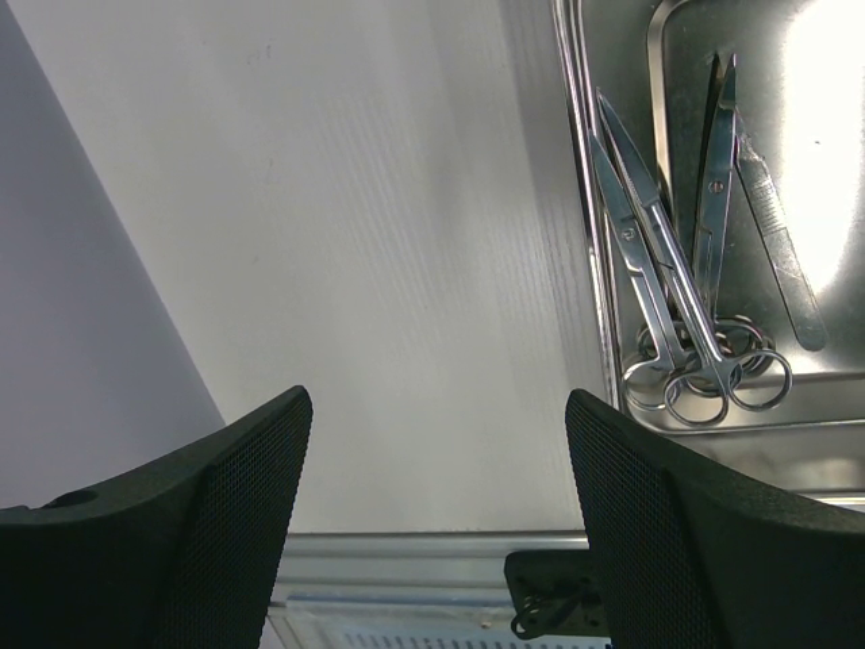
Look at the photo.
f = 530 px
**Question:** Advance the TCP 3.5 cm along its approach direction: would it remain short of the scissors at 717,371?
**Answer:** yes

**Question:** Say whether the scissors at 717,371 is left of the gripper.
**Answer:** no

